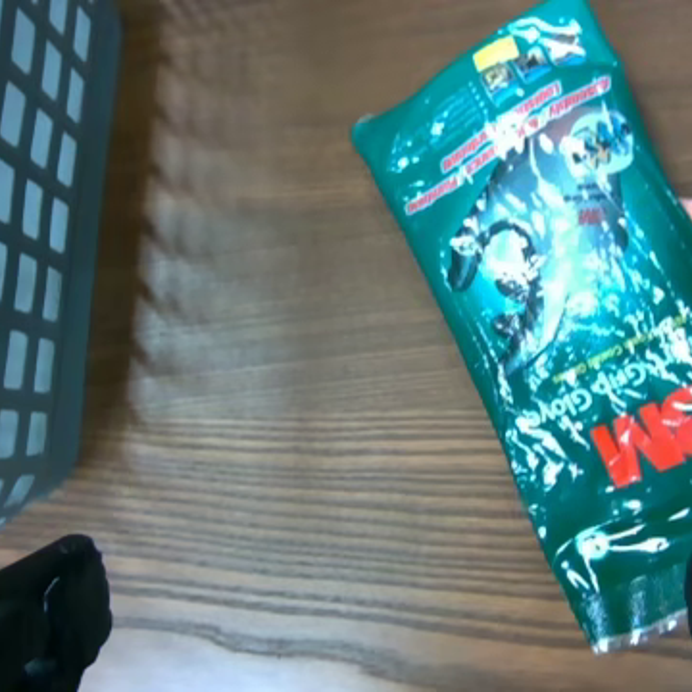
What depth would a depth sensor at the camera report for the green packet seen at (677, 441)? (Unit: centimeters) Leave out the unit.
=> 27.2
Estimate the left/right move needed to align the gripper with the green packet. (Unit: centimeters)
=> right by 11.9
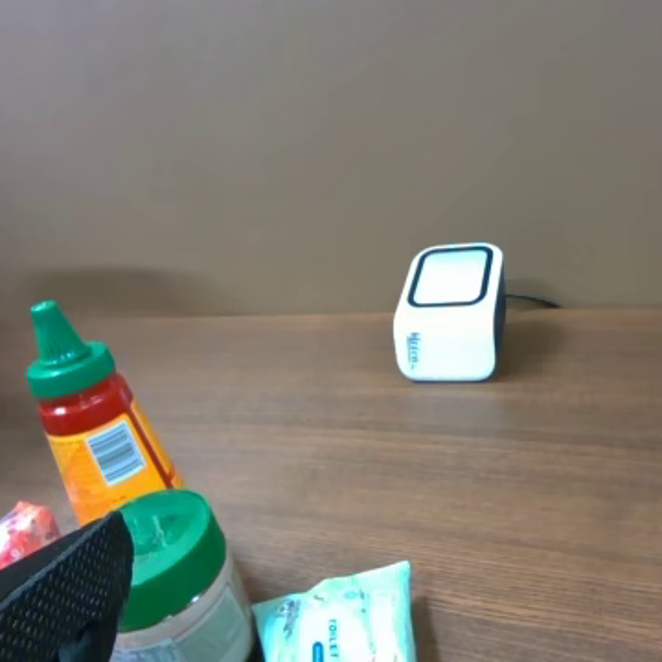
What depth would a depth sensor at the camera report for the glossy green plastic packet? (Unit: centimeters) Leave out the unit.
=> 27.0
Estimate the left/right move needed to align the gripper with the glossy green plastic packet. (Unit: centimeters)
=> left by 3.5
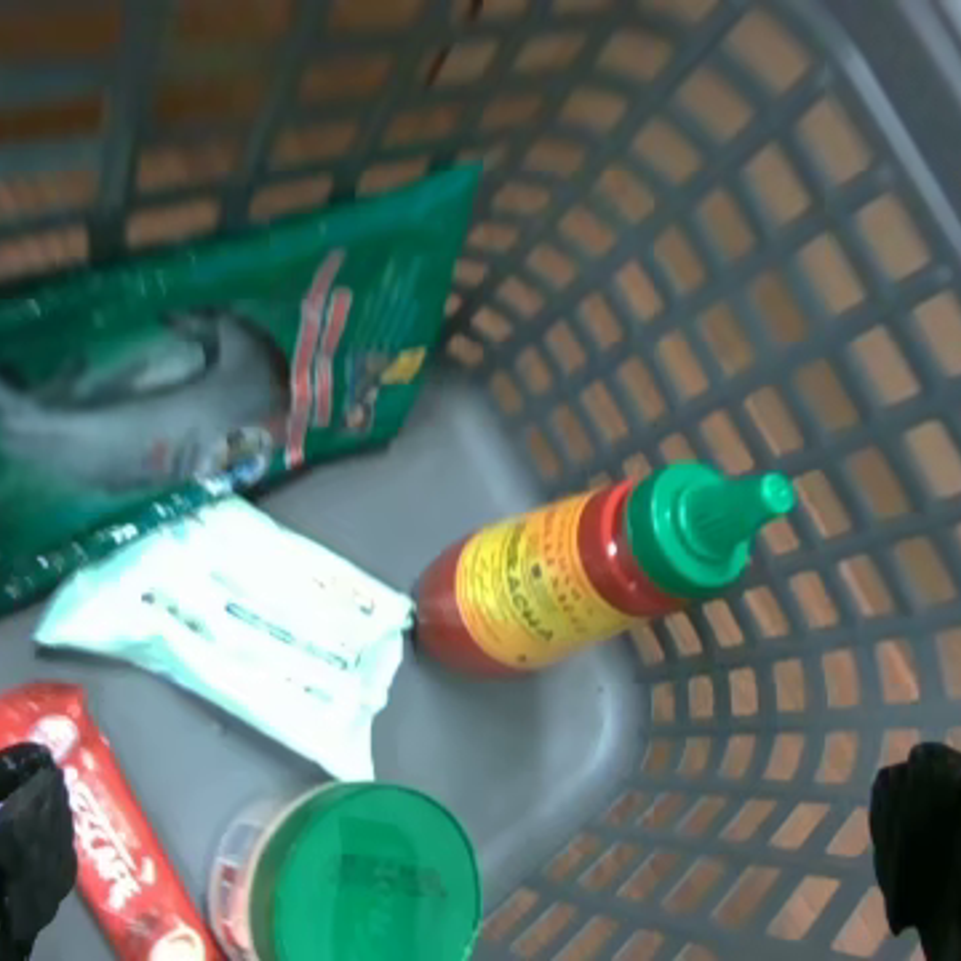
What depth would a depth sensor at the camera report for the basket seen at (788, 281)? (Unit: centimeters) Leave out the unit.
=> 29.4
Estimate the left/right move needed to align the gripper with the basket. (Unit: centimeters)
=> right by 10.4
